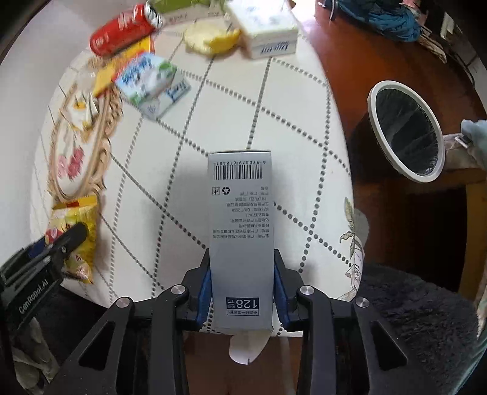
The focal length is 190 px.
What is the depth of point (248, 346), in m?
0.116
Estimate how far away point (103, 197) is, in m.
0.152
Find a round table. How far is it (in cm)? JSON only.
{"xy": [243, 100], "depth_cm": 13.2}
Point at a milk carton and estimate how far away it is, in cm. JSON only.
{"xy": [149, 85], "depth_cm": 11.9}
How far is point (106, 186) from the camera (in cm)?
15.2
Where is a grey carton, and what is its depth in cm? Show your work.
Position in the image: (241, 230)
Opposite edges: (209, 246), (273, 245)
Apparent span = √((273 - 209)² + (246 - 245)²) = 64 px
Real span ≈ 3.2 cm
Depth = focal length · real span / apparent span = 190 · 3.2 / 64 = 9.5 cm
